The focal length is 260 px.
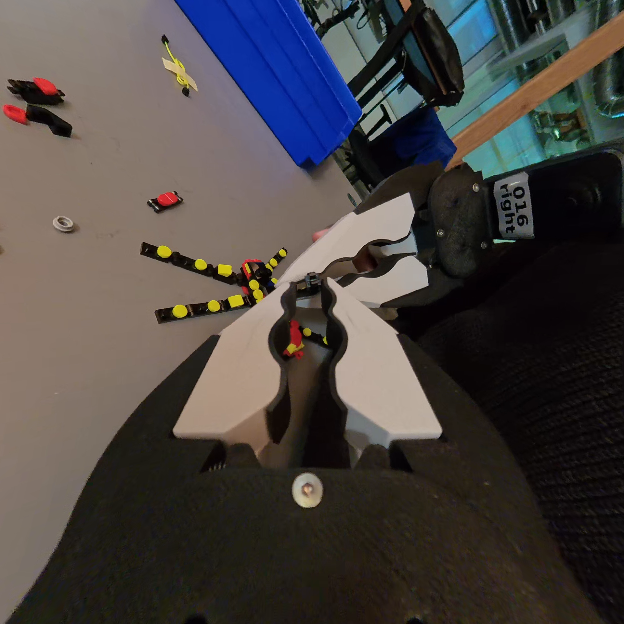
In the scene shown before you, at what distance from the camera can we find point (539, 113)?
4.342 m

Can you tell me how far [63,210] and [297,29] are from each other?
1.845ft

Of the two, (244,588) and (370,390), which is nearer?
(244,588)

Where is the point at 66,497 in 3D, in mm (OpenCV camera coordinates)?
(-94, 71, 101)

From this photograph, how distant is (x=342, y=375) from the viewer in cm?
8.0

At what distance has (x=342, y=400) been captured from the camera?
0.236 ft

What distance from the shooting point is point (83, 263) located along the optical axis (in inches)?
5.43

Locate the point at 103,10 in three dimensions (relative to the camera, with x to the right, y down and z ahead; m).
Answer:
(-0.182, -0.262, 0.228)

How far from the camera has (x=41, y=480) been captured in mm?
98

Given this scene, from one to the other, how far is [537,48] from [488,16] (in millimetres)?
2074

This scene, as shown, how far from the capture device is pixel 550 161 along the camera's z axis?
13.8 centimetres

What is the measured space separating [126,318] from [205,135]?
222 mm

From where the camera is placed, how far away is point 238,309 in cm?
20.4

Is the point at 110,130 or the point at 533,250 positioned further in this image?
the point at 533,250

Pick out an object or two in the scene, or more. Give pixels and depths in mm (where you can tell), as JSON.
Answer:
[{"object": "grey table", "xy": [101, 371], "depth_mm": 125}, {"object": "grey ring", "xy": [63, 224]}, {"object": "lego model", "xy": [224, 272], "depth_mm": 194}, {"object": "yellow string", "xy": [179, 69]}, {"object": "blue bin", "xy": [277, 74], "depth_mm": 350}]

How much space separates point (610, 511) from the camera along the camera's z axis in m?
0.109

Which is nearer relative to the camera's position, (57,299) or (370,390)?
(370,390)

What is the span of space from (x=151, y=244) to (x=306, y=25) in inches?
21.52
